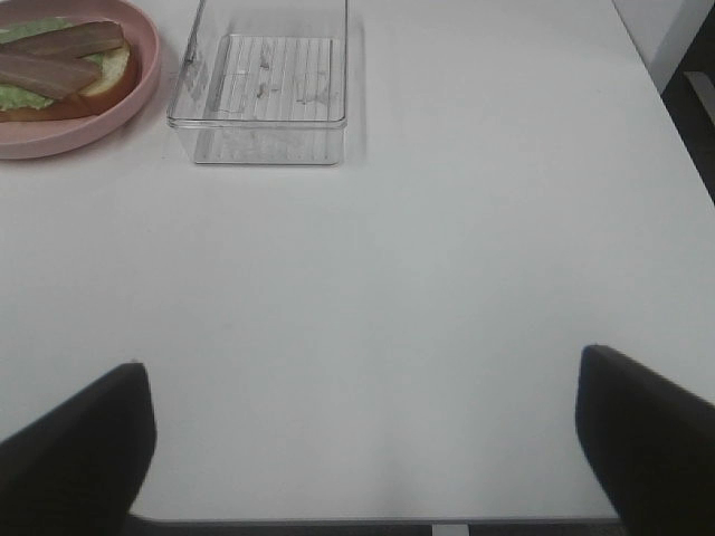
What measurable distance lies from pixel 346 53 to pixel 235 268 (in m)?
0.25

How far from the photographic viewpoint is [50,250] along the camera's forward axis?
0.40m

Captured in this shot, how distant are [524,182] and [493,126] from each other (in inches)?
2.55

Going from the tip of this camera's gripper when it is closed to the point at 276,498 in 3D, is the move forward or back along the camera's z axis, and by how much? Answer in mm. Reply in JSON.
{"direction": "forward", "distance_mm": 187}

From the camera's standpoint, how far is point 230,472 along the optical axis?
0.31m

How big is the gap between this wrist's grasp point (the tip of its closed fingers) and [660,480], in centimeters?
5.7

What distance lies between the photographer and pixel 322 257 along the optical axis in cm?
39.8

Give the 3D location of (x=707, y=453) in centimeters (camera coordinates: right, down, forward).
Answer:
(5.0, 3.0, 8.1)

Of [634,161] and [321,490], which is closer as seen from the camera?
[321,490]

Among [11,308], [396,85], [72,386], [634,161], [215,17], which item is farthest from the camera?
[215,17]

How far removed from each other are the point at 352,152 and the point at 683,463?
1.282 feet

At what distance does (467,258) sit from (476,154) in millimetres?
104

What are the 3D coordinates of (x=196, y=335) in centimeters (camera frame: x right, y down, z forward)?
(-10.4, 5.6, 36.2)

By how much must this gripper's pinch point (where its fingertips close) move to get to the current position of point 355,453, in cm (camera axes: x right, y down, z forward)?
(-0.1, 8.7, 20.1)

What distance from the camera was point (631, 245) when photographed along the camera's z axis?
0.41 meters

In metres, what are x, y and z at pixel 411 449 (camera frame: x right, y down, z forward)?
(0.031, 0.116, 0.323)

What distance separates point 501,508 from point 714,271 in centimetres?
23.0

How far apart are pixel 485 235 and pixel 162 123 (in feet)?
0.93

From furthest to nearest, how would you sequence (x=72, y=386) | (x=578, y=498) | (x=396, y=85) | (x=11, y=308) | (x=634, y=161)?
(x=396, y=85) > (x=634, y=161) > (x=11, y=308) > (x=72, y=386) > (x=578, y=498)

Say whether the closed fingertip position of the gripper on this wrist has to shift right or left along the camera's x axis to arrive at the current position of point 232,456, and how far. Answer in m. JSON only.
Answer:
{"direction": "left", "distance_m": 0.071}

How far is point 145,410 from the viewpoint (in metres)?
0.12

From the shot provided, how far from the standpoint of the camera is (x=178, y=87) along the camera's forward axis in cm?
42.5

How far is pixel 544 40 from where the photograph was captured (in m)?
0.55

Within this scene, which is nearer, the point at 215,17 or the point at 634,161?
the point at 634,161

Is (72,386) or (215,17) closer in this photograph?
(72,386)

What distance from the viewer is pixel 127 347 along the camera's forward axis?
356mm

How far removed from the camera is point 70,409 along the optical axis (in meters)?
0.10
